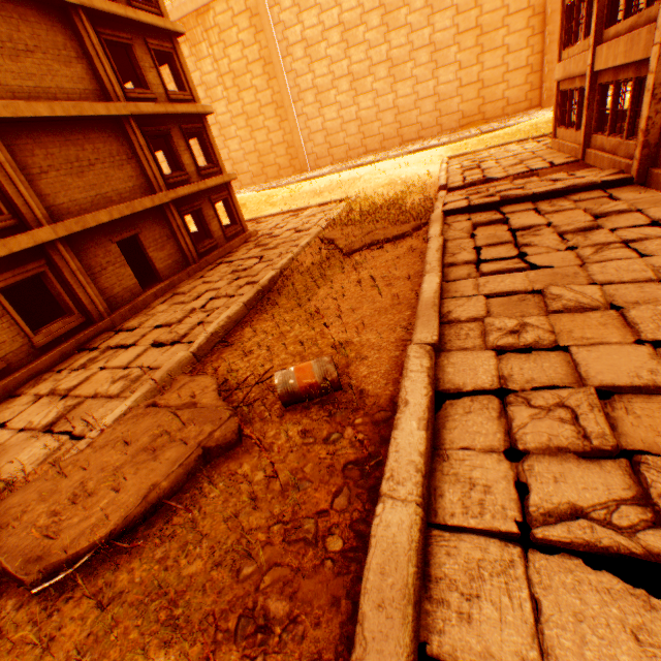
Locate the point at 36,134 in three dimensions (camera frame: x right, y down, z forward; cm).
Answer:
(-870, -580, 979)

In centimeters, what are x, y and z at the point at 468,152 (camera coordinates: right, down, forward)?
(924, -1194, 2216)

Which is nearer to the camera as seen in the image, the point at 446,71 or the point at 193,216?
the point at 193,216

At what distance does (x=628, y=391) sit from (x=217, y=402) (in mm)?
5182

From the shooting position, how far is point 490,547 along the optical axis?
8.34 ft

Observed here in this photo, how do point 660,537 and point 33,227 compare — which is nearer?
point 660,537

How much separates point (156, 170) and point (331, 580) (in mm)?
15278

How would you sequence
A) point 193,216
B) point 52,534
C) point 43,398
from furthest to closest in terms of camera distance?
point 193,216
point 43,398
point 52,534

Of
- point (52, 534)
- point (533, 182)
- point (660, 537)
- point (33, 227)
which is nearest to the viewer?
point (660, 537)

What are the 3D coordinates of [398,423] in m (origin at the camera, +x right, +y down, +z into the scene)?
(0.73, 1.02, 3.59)

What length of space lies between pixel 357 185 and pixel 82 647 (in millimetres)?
24810

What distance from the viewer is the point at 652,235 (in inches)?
241

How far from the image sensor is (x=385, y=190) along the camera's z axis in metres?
20.6

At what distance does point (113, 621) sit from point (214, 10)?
1917 inches

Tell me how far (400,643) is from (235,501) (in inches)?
80.0

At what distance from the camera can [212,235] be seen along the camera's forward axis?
16.4 meters

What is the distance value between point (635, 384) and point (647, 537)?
1.67 m

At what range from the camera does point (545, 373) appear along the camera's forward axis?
3.94 metres

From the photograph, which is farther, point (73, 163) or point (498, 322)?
point (73, 163)

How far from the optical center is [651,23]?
8.18m

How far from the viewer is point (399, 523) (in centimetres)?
269

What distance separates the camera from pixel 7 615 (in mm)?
3006

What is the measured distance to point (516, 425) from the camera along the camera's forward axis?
11.0ft
